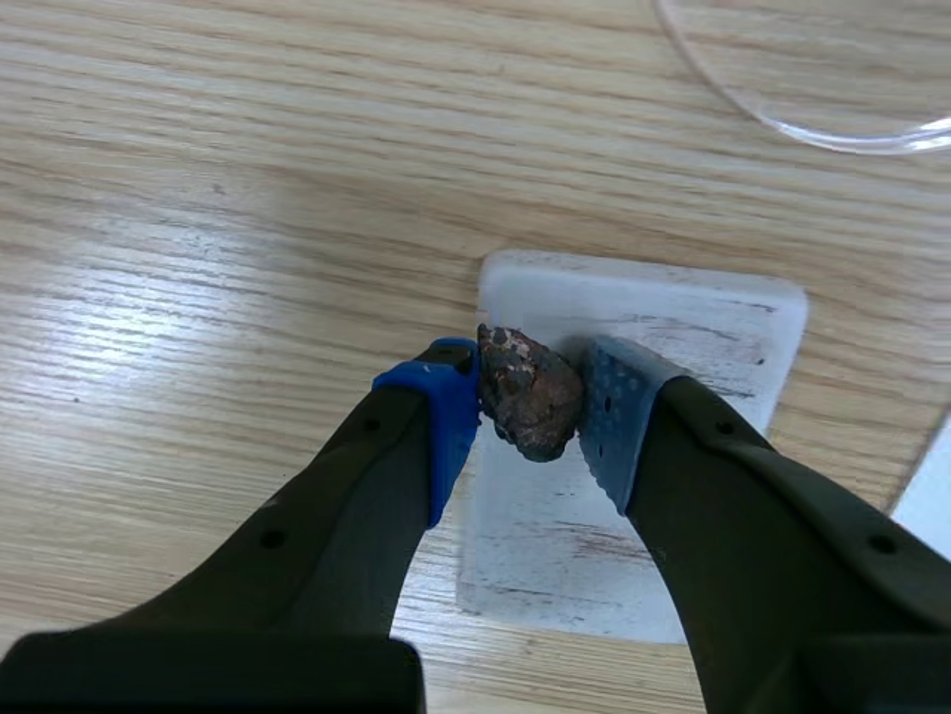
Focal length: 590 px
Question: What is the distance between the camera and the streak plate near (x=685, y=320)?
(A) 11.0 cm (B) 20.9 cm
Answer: A

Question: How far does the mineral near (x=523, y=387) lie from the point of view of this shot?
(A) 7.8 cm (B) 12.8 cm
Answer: B

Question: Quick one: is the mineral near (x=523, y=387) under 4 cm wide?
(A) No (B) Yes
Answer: B

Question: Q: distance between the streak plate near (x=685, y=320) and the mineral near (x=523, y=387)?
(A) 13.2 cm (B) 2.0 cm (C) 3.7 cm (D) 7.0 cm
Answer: C

